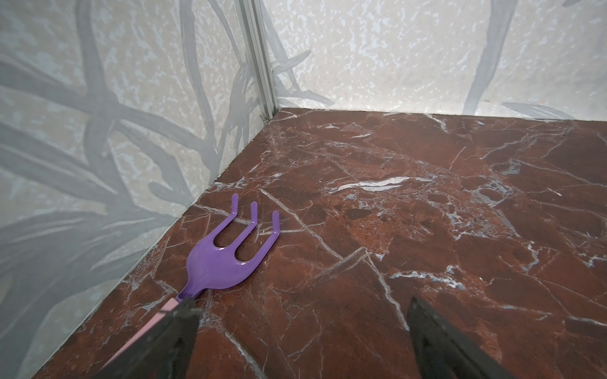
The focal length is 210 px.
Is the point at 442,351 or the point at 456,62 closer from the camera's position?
the point at 442,351

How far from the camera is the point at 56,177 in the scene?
20.8 centimetres

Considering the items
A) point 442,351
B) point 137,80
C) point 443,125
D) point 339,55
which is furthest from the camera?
point 339,55

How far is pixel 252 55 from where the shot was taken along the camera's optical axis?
0.419 metres

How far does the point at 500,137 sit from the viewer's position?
293 millimetres

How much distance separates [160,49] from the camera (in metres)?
0.278

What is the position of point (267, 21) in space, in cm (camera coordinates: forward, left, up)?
(40.0, 6.6, 29.5)

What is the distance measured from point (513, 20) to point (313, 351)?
1.479 feet

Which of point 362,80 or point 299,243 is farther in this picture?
point 362,80

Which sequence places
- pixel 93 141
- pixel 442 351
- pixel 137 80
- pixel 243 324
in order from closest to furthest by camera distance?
pixel 442 351
pixel 243 324
pixel 93 141
pixel 137 80

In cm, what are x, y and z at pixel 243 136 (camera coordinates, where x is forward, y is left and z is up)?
(45.3, 12.6, 10.4)

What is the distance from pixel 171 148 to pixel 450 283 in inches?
14.32

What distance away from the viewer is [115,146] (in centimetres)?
24.9

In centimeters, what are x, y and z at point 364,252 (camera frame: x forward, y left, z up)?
(20.1, -5.9, -5.7)

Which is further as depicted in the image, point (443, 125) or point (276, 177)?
point (443, 125)

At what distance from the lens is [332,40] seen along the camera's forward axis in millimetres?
383

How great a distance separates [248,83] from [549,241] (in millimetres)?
484

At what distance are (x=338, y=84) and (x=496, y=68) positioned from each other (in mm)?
248

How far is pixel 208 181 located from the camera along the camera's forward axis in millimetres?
384

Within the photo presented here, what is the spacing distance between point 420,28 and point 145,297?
0.482m

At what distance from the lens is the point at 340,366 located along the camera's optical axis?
145mm

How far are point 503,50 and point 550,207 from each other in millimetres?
238

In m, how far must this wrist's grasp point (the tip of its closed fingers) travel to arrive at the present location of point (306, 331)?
0.085

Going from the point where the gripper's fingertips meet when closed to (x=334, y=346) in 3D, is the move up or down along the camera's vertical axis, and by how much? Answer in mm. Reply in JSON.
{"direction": "down", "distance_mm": 56}

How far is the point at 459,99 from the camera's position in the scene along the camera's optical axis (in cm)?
36.7

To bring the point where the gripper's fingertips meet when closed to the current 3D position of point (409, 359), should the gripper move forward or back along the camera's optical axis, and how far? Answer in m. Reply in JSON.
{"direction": "forward", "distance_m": 0.049}

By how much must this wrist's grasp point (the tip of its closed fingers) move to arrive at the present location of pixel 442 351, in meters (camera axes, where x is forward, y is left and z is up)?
(-0.023, -0.047, 0.000)
